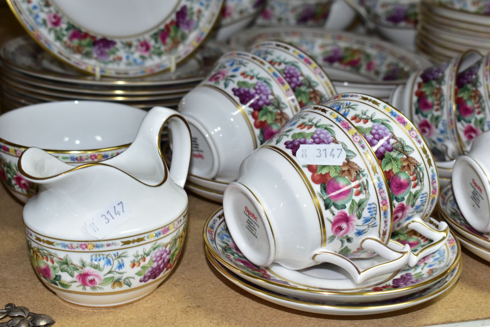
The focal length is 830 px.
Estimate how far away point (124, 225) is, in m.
0.45
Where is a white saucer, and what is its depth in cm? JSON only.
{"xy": [341, 306], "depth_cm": 45.2}
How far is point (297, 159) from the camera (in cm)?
45.9
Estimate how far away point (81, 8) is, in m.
0.65
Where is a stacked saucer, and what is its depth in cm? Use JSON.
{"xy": [334, 279], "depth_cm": 48.1}
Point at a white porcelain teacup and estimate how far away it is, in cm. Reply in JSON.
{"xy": [314, 201], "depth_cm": 45.2}
